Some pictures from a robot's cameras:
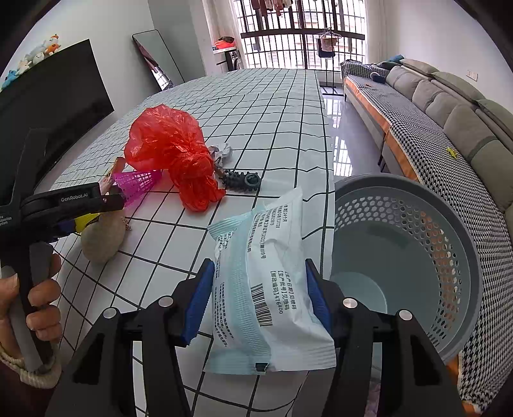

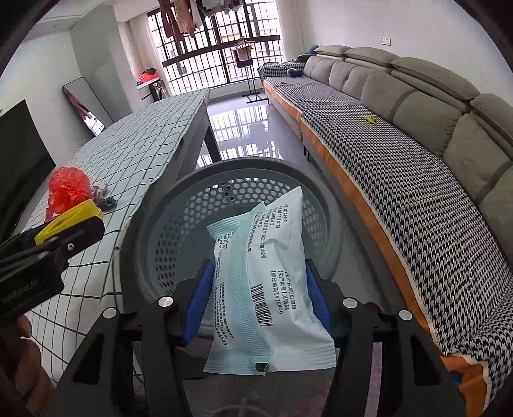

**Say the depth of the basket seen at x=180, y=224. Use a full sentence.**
The camera sees the basket seen at x=180, y=224 at a depth of 318 mm.

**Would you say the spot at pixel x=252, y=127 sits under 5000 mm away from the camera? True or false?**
true

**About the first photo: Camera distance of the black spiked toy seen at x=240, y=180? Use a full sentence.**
Measured from the camera, the black spiked toy seen at x=240, y=180 is 206 mm away.

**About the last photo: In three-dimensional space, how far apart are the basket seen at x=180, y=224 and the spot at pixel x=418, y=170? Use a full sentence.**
The direct distance between the basket seen at x=180, y=224 and the spot at pixel x=418, y=170 works out to 887 mm.

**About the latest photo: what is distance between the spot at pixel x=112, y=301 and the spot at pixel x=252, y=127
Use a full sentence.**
The Euclidean distance from the spot at pixel x=112, y=301 to the spot at pixel x=252, y=127 measures 2265 mm.

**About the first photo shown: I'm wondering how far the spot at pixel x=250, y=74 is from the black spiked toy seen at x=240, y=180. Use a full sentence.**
Measured in 3D, the distance from the black spiked toy seen at x=240, y=180 to the spot at pixel x=250, y=74 is 800 mm.

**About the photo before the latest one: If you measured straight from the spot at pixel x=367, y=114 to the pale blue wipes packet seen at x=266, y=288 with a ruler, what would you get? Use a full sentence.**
Measured point to point, the spot at pixel x=367, y=114 and the pale blue wipes packet seen at x=266, y=288 are 1822 mm apart.

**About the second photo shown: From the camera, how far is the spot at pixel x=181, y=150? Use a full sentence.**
The depth at the spot at pixel x=181, y=150 is 363 mm.

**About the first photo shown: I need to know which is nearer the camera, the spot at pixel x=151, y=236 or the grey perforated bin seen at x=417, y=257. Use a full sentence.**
Between the spot at pixel x=151, y=236 and the grey perforated bin seen at x=417, y=257, the one closer to the camera is the spot at pixel x=151, y=236.

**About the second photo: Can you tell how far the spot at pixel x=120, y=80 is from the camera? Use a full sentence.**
Along the camera's viewing axis, the spot at pixel x=120, y=80 is 1445 mm out.

